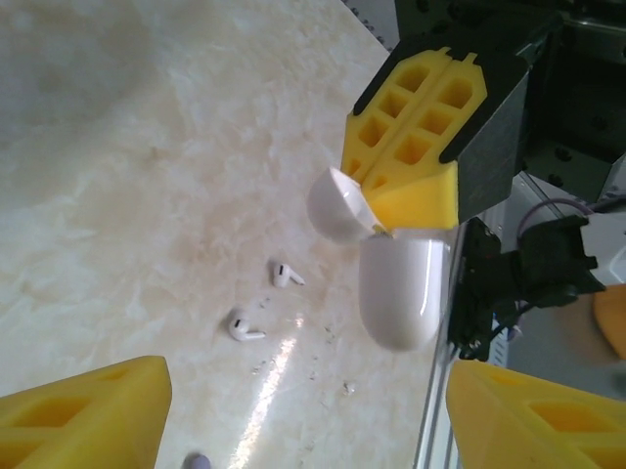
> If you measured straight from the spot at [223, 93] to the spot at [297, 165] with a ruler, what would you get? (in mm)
100mm
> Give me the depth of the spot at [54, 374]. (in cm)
23.5cm
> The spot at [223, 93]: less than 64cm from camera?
yes
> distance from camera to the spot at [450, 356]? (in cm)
45.0cm
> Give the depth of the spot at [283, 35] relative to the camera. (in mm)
443mm
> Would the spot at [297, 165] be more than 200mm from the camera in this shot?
yes
